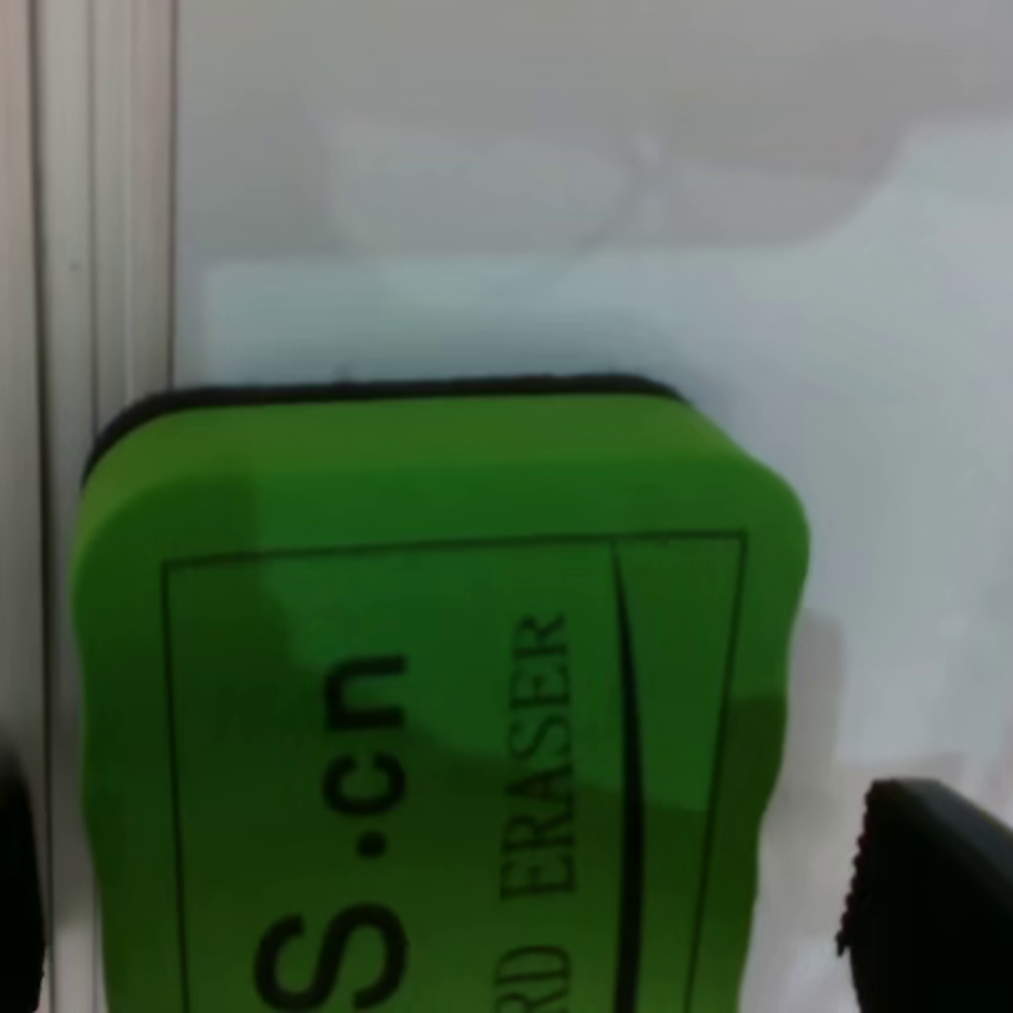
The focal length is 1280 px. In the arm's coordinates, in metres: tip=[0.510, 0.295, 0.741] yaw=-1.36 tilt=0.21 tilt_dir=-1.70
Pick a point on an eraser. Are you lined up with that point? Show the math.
Eraser: at (442, 699)
Spot straight below the gripper: (446, 827)
Offset right in the image ≈ -0.004 m
Offset up in the image ≈ 0.028 m
Image right, in the arm's axes = (cos(yaw), sin(yaw)) = (cos(-1.36), sin(-1.36)) = (0.209, -0.978)
Image up, in the arm's axes = (-sin(yaw), cos(yaw)) = (0.978, 0.209)
Move = offset right × image right + offset up × image up = -0.004 × (0.209, -0.978) + 0.028 × (0.978, 0.209) = (0.027, 0.010) m
Target = tip + move = (0.510, 0.295) + (0.027, 0.010) = (0.537, 0.305) m
Length of the move = √(0.027² + 0.010²) = 0.029 m
Lined up (within 0.02 m)? 0.029 ≥ 0.02, so no
